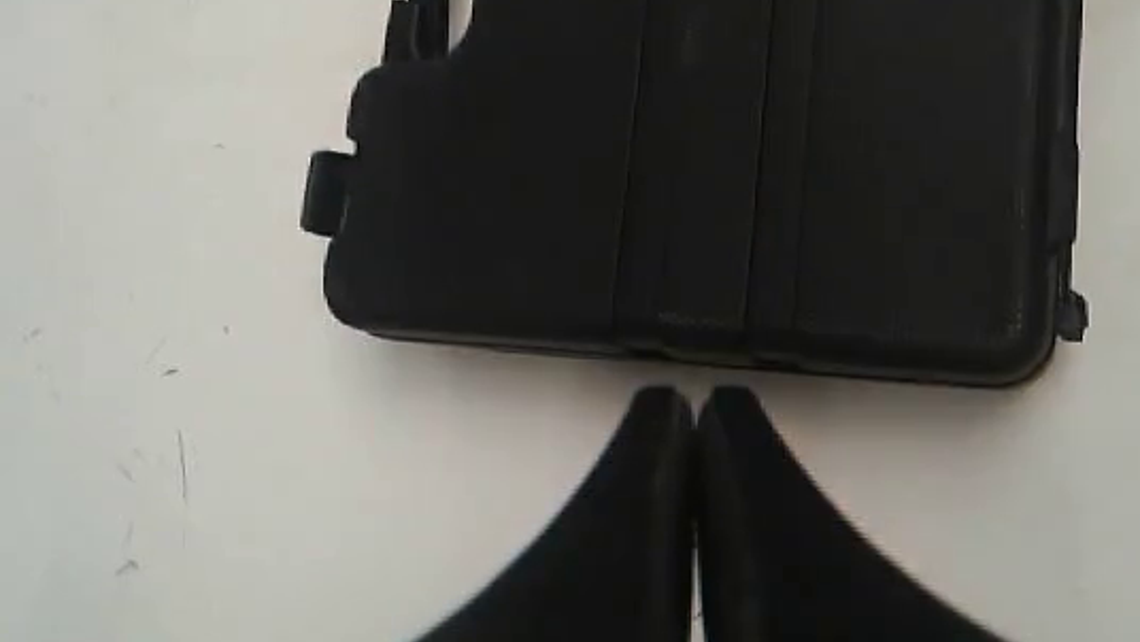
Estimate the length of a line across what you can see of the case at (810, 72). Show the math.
Real size ≈ 20.3 cm
Edge pixels: (381, 67), (1076, 76)
Size in pixels = √((1076 − 381)² + (76 − 67)²) = 695 px
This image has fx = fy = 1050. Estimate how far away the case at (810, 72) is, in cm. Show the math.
Depth = focal length × real size ÷ size in pixels = 1050 × 20.3 ÷ 695 = 30.7 cm
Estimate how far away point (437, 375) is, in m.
0.368
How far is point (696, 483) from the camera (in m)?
0.099
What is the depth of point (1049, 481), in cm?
29.5
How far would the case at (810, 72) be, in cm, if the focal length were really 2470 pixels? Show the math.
Depth = focal length × real size ÷ size in pixels = 2470 × 20.3 ÷ 695 = 72.1 cm
